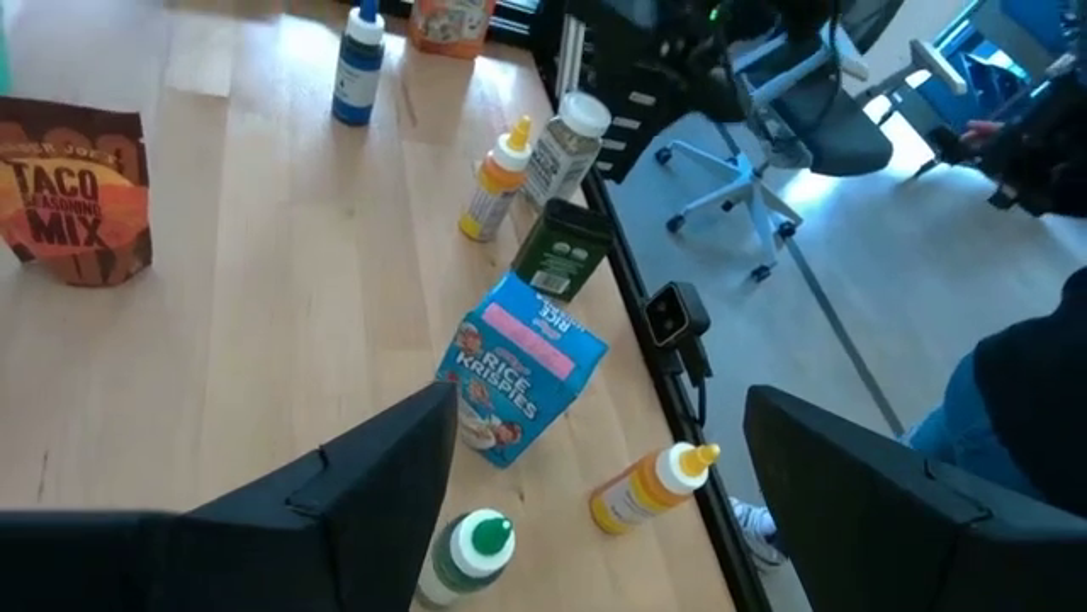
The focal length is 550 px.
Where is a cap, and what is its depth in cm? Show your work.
Pixel: (583, 111)
Opposite edges: (560, 102), (609, 126)
Apparent span = √((609 − 560)² + (126 − 102)²) = 55 px
Physical span ≈ 4.6 cm
Depth = focal length × physical span / apparent span = 550 × 4.6 / 55 = 46.0 cm
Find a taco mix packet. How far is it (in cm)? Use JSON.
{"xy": [73, 155], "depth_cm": 27.0}
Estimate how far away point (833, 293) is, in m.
2.256
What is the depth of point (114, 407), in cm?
30.1
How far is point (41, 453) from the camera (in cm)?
27.7
